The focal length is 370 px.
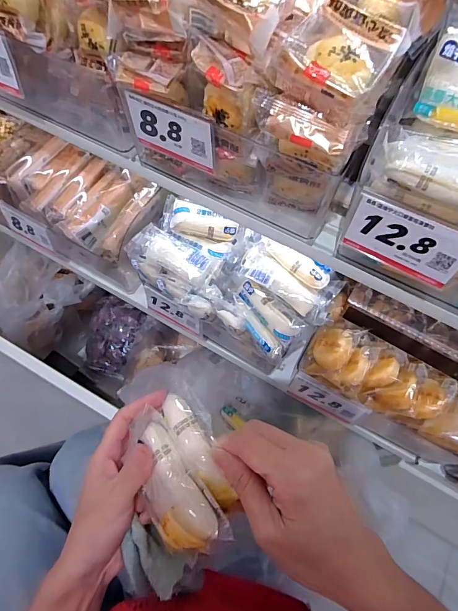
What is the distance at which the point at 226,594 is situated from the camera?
1.264 ft

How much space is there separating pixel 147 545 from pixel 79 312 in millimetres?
705

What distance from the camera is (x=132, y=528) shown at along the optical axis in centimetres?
30.3

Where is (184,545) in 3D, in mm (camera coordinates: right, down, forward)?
(-32, 174, 270)

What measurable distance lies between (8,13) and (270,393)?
0.62 m

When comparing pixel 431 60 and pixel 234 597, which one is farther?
pixel 234 597

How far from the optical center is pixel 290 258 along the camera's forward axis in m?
0.46

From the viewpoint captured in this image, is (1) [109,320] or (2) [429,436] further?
(1) [109,320]

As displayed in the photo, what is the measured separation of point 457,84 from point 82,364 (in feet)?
2.92

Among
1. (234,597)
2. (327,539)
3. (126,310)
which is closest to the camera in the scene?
(327,539)

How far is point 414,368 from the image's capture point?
1.551ft

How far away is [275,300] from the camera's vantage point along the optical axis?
1.492 feet

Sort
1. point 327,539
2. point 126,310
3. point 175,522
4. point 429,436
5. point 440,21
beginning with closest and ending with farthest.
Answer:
1. point 327,539
2. point 175,522
3. point 440,21
4. point 429,436
5. point 126,310

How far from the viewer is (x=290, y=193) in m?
0.37

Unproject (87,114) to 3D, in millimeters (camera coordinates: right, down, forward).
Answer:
(-170, -228, 448)

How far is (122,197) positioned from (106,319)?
1.339 feet

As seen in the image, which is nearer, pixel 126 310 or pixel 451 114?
pixel 451 114

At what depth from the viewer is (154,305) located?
0.56m

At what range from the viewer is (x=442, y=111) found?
0.34 metres

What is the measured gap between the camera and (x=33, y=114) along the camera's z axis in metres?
0.48

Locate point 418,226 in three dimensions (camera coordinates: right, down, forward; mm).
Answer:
(151, -63, 299)

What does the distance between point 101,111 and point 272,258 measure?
262mm

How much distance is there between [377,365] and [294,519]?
29.2 centimetres
